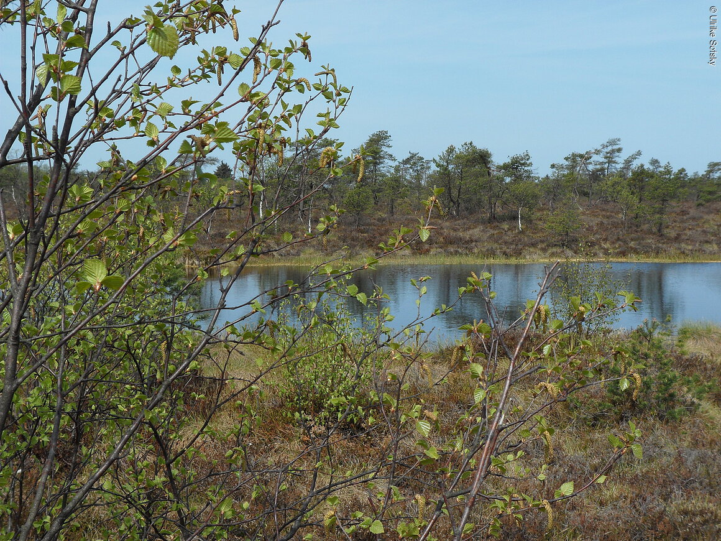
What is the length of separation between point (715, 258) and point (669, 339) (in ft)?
100.0

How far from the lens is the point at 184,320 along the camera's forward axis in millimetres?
1705

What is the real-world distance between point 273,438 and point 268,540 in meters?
2.44

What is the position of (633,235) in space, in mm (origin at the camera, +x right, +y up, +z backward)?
(21773, 2756, -38250)

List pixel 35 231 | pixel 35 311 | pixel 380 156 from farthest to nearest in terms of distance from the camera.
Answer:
1. pixel 380 156
2. pixel 35 311
3. pixel 35 231

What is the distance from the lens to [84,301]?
5.35ft

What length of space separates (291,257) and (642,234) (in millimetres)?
28396

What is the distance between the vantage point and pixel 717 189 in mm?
51906

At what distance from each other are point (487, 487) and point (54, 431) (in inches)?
120

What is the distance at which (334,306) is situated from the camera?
8711 mm

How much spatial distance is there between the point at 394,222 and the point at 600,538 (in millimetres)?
40920

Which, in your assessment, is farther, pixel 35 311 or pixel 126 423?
pixel 35 311

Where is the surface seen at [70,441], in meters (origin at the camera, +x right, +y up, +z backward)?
(-1.67, -0.98, -2.76)

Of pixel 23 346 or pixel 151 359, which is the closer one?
pixel 23 346

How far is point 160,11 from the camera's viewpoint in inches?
54.5

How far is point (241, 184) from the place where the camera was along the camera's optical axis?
1802 mm

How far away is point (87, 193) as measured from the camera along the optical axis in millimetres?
1570

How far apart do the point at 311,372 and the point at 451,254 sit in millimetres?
30765

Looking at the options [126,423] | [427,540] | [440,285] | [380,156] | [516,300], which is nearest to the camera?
[427,540]

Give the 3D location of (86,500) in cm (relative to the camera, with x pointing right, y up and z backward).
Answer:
(-153, -128, -267)

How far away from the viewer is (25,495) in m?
2.93

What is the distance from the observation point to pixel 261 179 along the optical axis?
1859 millimetres

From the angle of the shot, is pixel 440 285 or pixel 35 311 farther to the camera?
pixel 440 285
